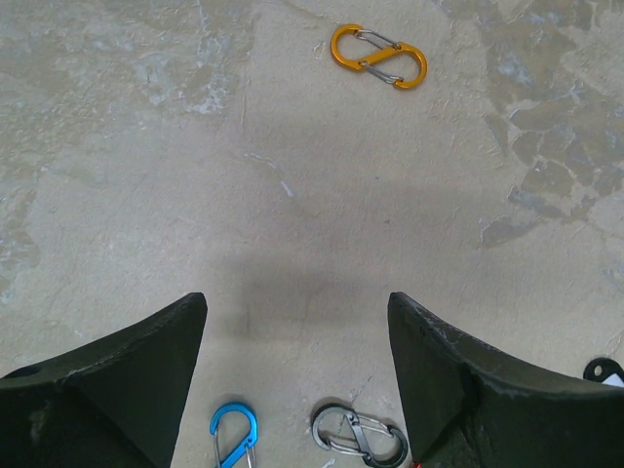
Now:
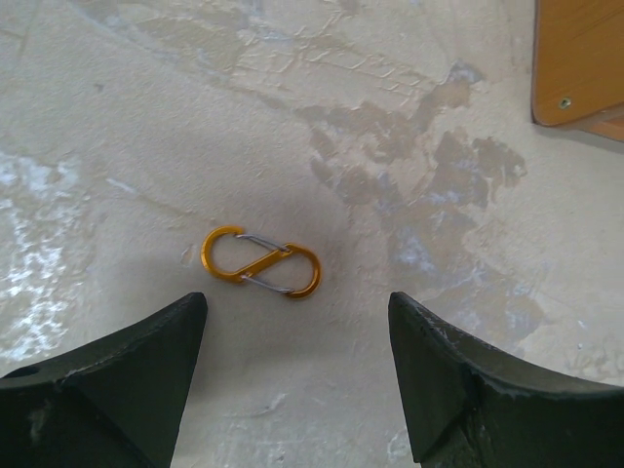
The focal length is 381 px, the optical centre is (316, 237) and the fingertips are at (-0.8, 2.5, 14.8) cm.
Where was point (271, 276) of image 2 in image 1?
[385, 68]
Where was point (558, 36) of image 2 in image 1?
out of view
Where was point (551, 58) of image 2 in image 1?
out of view
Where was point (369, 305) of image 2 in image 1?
[467, 107]
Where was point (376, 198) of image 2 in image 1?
[477, 15]
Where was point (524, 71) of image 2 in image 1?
out of view
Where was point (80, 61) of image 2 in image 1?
out of view
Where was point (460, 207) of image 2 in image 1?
[561, 28]
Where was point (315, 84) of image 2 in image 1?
out of view
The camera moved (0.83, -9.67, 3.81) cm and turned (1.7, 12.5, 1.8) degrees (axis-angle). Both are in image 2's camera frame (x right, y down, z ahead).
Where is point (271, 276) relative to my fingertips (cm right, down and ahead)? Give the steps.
Same point in image 1: (385, 68)
Lens distortion: small
With the camera's turn undone = (385, 68) rotated by (-1.7, -12.5, -1.8) degrees = (296, 83)
Parallax in y = 83 - 276 = -193 px
Pixels from centre = 83 - 237 = -154 px
Depth = (focal length · move down - pixels from centre · move ahead) / parallax = (381 · (-9.67) - (-154) · 3.81) / (-193) = (-3684.27 - (-586.74)) / (-193) = -3097.53 / (-193) = 16.0 cm
Right of the camera = (x - centre x) · depth / focal length = (271 - 316) · 16.0 / 381 = -1.9 cm
Down from the camera = (y - centre y) · depth / focal length = (276 - 237) · 16.0 / 381 = 1.6 cm
From the fingertips = (right, down, depth) - fingertips = (-1.9, 1.6, 16.0) - (-0.8, 2.5, 14.8) = (-1.1, -0.9, 1.2) cm
Would closing now pinch that exact spot? maybe
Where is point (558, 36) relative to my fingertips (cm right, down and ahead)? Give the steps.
Same point in image 1: out of view, so can't triangulate
Estimated depth ≈ 20.3 cm
Right of the camera ≈ 13.1 cm
Down from the camera ≈ -10.9 cm
From the fingertips = (right, down, depth) - fingertips = (13.1, -10.9, 20.3) - (-0.8, 2.5, 14.8) = (13.9, -13.4, 5.5) cm
Would closing now pinch that exact spot? no
